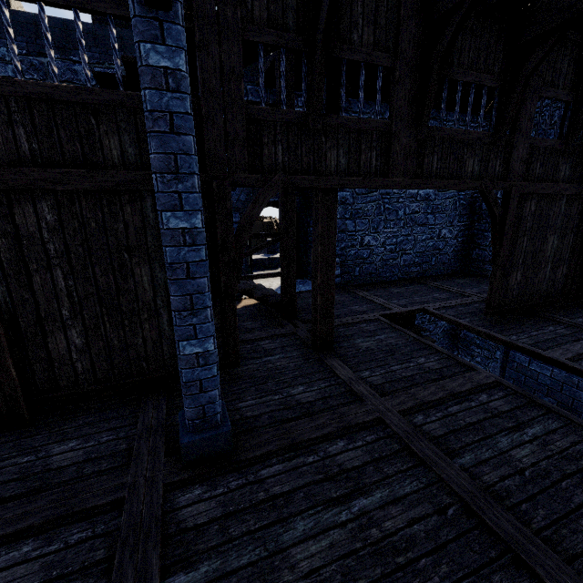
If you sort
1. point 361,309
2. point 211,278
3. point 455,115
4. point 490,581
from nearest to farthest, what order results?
1. point 490,581
2. point 211,278
3. point 455,115
4. point 361,309

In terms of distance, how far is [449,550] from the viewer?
7.77 ft

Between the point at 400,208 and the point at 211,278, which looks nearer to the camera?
the point at 211,278

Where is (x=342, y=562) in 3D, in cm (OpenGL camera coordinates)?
(41, -214, -230)

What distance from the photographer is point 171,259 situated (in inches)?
103

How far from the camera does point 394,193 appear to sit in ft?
33.5

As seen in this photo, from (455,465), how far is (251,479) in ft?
7.06

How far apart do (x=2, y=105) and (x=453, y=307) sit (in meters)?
9.42

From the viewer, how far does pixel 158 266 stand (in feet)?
13.4

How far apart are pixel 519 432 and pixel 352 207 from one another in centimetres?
769

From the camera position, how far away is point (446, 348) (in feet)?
43.3

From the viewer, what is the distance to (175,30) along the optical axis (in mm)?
2232

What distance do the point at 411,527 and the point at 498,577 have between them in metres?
0.63

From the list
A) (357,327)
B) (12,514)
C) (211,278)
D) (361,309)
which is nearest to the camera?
(12,514)

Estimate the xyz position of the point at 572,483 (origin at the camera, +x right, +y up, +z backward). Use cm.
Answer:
(282, -192, -293)

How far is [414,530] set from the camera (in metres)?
2.52

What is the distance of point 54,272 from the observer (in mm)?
3678

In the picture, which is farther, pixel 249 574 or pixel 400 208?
pixel 400 208

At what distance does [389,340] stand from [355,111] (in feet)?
23.5

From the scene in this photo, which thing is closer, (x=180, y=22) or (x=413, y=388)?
(x=180, y=22)

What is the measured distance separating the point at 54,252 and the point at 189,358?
2.36m

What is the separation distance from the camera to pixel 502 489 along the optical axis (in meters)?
2.87

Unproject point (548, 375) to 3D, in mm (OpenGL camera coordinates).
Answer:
(4680, -1532, -5301)
